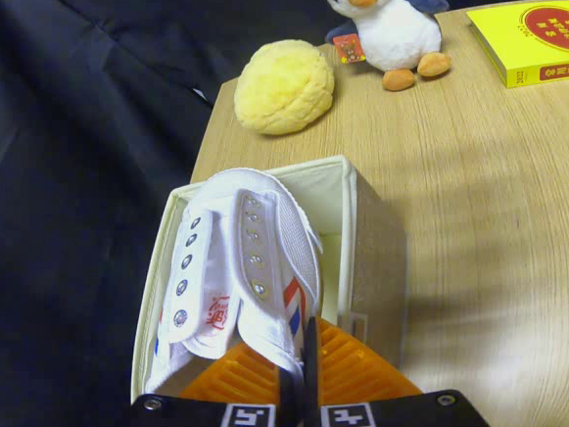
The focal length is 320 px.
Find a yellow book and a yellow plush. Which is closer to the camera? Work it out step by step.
Yellow book: pixel (542, 44), depth: about 29.3 cm
Yellow plush: pixel (284, 88), depth: about 42.0 cm
Depths: 29.3 < 42.0
Closer to the camera: yellow book
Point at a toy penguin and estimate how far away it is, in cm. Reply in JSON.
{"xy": [393, 24], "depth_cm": 35.8}
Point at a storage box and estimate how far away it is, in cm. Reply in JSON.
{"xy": [354, 220], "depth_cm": 18.8}
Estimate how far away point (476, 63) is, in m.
0.381
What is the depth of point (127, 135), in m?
0.839
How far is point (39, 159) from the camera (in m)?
0.634
